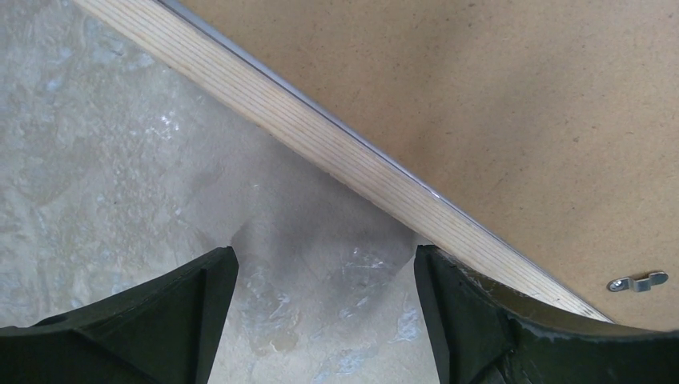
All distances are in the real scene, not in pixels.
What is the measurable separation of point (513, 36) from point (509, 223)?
3.02 inches

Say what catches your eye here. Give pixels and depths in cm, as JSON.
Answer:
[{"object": "small metal turn clip", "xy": [638, 281], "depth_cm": 16.4}]

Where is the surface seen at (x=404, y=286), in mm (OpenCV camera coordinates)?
(29, 43, 164)

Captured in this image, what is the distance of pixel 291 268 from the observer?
0.158 metres

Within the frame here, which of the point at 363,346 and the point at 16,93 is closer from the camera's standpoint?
the point at 16,93

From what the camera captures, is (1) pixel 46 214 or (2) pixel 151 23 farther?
(1) pixel 46 214

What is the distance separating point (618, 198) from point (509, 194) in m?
0.050

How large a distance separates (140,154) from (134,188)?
0.015 m

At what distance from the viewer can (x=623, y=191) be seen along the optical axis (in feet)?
0.492

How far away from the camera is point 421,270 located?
5.76 inches

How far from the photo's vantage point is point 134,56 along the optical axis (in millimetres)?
126

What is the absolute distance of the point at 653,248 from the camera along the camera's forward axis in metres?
0.160

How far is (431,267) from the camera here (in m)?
0.132

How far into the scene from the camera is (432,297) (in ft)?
0.431

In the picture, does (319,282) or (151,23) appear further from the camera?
(319,282)

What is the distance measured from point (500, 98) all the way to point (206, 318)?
5.35 inches

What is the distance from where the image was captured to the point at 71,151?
13.6 centimetres

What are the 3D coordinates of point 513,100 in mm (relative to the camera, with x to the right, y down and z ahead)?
(67, -38, 136)
